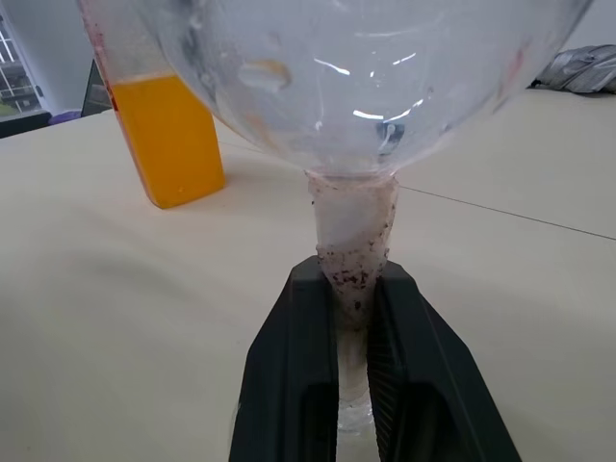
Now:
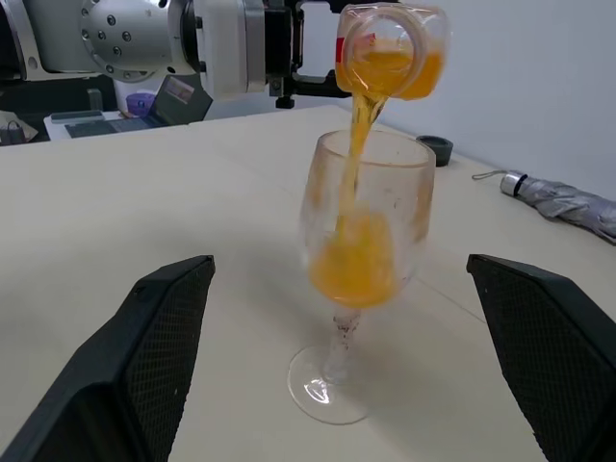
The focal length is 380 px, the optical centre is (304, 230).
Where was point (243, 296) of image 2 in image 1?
[153, 282]
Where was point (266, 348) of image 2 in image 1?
[185, 358]
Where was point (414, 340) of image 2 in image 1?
[467, 275]
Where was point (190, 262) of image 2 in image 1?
on the gripper
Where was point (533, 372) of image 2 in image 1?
on the gripper
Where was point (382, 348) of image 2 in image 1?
hidden
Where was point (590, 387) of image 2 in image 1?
on the gripper
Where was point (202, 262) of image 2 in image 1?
on the gripper
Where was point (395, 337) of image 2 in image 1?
[430, 279]
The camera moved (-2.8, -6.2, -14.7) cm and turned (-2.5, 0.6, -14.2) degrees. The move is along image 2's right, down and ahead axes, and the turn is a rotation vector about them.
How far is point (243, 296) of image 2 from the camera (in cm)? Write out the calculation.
In image 1: (153, 282)
Lens distortion: small
Corrected for the turn = (153, 282) rotated by (2.5, -0.6, 14.2) degrees = (143, 226)
Disparity in x = 143 - 243 = -100 px
Pixels from centre = 143 - 304 = -161 px
Depth = (focal length * move right - pixels from centre * move ahead) / disparity = (380 * (-2.8) - (-161) * (-14.7)) / (-100) = (-1064 - 2366.7) / (-100) = -3430.7 / (-100) = 34.3 cm
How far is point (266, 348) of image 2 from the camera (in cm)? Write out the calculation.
In image 1: (185, 358)
Lens distortion: small
Corrected for the turn = (185, 358) rotated by (2.5, -0.6, 14.2) degrees = (157, 307)
Disparity in x = 157 - 266 = -109 px
Pixels from centre = 157 - 304 = -147 px
Depth = (focal length * move right - pixels from centre * move ahead) / disparity = (380 * (-2.8) - (-147) * (-14.7)) / (-109) = (-1064 - 2160.9) / (-109) = -3224.9 / (-109) = 29.6 cm
